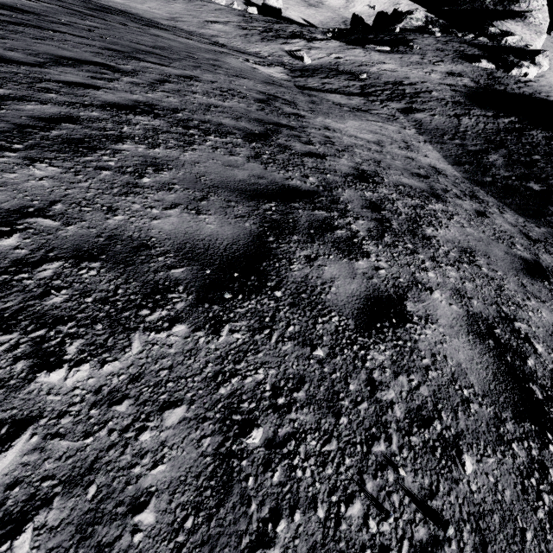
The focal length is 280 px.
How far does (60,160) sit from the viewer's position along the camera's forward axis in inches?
100

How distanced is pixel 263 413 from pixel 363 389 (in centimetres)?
61

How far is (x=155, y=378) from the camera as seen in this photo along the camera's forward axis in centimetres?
128

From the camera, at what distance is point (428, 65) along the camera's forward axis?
2805 centimetres

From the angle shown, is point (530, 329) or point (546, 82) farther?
point (546, 82)

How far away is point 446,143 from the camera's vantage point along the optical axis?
1302 cm

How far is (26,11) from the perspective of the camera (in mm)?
8391

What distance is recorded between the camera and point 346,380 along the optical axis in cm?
157

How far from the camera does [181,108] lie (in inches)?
206

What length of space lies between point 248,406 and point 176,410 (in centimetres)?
32

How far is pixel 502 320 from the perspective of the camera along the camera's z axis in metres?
2.64

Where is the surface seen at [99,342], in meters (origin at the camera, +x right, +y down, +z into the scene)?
(-0.86, 0.32, 1.34)

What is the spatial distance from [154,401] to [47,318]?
2.30 feet

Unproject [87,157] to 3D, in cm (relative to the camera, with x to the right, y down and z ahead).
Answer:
(-187, -117, 273)

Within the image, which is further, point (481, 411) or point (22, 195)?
point (22, 195)

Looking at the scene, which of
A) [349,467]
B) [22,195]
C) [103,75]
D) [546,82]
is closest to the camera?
[349,467]

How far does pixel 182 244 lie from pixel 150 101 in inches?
172

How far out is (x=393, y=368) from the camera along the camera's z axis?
174 cm

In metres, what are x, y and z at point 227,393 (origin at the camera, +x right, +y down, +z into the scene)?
(-0.23, 0.56, 1.32)

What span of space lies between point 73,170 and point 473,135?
18.6 m

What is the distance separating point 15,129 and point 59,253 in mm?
2125

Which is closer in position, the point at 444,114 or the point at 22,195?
the point at 22,195

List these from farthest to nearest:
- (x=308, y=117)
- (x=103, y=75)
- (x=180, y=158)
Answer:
(x=308, y=117) → (x=103, y=75) → (x=180, y=158)
